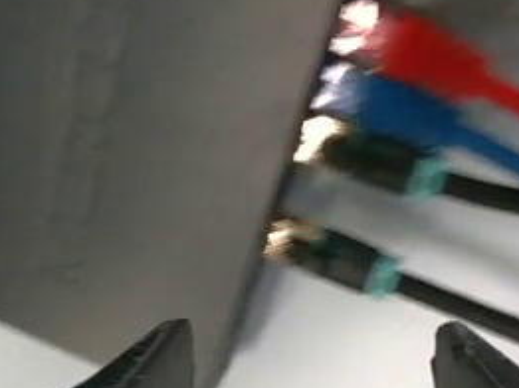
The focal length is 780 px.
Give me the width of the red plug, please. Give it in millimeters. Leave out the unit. 14
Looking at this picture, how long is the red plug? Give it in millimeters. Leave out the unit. 28
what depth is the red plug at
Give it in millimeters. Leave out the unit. 172
